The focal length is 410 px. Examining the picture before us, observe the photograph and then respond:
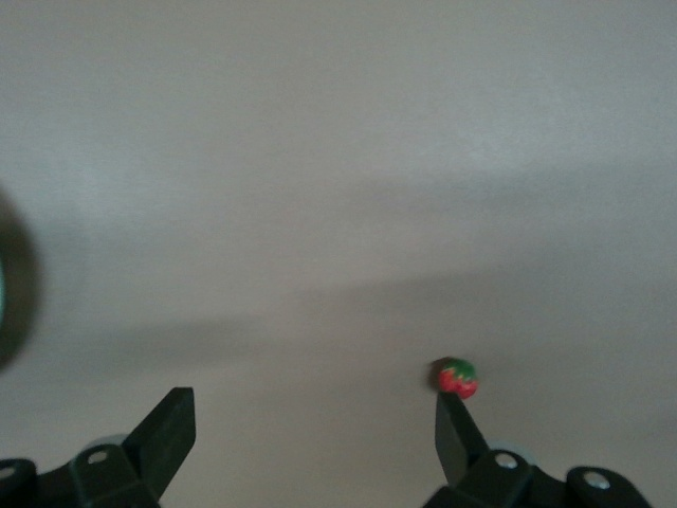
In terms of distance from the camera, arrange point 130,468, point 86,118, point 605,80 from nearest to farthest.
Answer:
1. point 130,468
2. point 86,118
3. point 605,80

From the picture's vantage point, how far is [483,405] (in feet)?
1.197

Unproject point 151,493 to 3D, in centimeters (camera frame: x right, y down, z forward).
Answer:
(-4.0, 4.9, 8.5)

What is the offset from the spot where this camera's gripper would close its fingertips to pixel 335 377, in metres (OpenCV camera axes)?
(0.005, 0.037, 0.178)

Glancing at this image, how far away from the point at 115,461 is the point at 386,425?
28.6 centimetres

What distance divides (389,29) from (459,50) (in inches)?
2.22

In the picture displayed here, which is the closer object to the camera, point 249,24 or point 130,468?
point 130,468

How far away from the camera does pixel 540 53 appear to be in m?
0.321

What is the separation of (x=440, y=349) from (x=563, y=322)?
0.115 meters

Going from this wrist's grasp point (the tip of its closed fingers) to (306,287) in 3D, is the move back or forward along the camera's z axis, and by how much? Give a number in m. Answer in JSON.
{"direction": "forward", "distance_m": 0.162}

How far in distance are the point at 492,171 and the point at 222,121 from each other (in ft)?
0.701

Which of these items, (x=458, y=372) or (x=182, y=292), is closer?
(x=182, y=292)

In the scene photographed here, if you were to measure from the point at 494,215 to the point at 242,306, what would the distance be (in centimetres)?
21.7

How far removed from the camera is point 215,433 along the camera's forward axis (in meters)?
0.335

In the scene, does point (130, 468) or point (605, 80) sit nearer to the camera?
point (130, 468)

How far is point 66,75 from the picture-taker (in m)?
0.281

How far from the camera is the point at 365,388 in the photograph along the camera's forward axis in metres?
0.347

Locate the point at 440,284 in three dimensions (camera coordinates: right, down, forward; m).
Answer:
(0.082, 0.021, 0.341)

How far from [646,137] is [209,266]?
1.236ft

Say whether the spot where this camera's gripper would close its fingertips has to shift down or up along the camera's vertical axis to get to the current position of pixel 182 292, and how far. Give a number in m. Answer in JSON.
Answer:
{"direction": "up", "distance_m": 0.036}

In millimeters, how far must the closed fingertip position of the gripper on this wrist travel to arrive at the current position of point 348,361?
179

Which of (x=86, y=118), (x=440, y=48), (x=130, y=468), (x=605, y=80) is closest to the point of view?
(x=130, y=468)

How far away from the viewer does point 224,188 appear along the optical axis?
1.005ft

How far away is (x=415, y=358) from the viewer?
0.349 m

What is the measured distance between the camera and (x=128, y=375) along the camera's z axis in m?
0.319

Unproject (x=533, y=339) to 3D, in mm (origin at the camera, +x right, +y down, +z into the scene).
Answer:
(170, 71, 361)

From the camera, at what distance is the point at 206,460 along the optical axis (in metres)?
0.338
